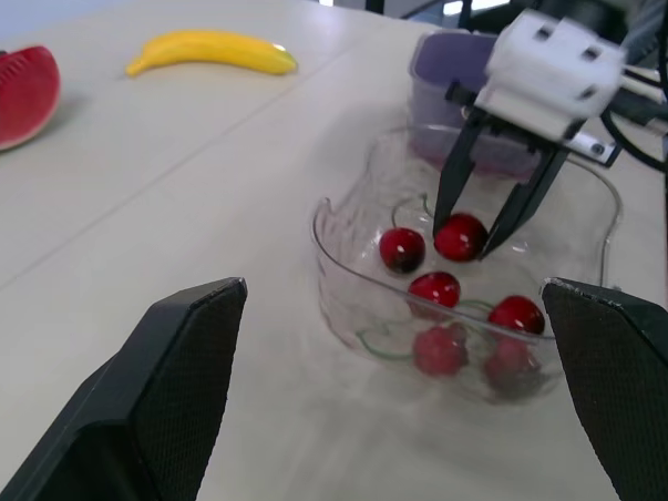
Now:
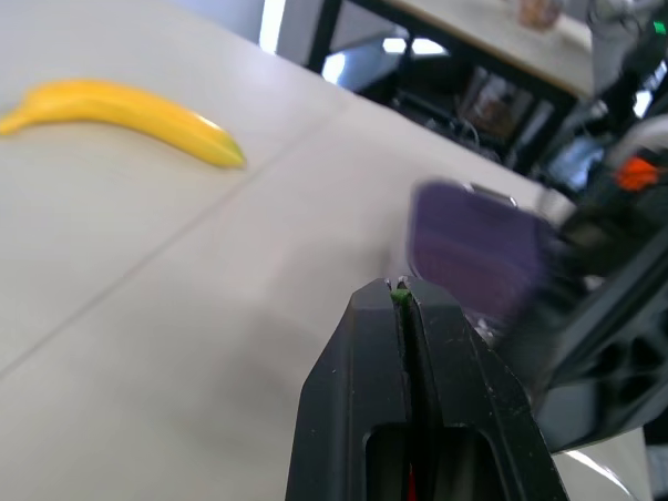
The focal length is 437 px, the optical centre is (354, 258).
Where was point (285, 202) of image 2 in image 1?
[331, 88]
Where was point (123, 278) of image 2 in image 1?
[216, 137]
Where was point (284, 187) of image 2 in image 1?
[330, 80]
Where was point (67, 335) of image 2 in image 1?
[184, 164]
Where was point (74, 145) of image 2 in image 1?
[177, 75]
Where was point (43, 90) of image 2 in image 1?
[152, 42]
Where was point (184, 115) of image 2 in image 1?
[248, 41]
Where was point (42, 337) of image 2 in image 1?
[170, 166]
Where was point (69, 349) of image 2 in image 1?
[186, 170]
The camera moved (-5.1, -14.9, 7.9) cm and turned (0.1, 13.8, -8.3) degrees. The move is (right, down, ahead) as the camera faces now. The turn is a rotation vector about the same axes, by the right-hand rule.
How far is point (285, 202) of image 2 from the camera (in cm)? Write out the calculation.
Same point in image 1: (331, 88)
Lens distortion: small
Corrected for the turn = (331, 88) rotated by (-0.1, -13.8, 8.3) degrees = (249, 73)
Parallax in y = 73 - 202 = -129 px
Pixels from centre = 73 - 258 = -185 px
Depth = (focal length × move down - pixels from centre × move ahead) / parallax = (437 × (-14.9) - (-185) × 7.9) / (-129) = (-6511.3 - (-1461.5)) / (-129) = -5049.8 / (-129) = 39.1 cm
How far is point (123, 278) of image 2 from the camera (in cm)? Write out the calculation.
Same point in image 1: (216, 137)
Lens distortion: small
Corrected for the turn = (216, 137) rotated by (-0.1, -13.8, 8.3) degrees = (111, 96)
Parallax in y = 96 - 278 = -182 px
Pixels from centre = 96 - 258 = -162 px
Depth = (focal length × move down - pixels from centre × move ahead) / parallax = (437 × (-14.9) - (-162) × 7.9) / (-182) = (-6511.3 - (-1279.8)) / (-182) = -5231.5 / (-182) = 28.7 cm
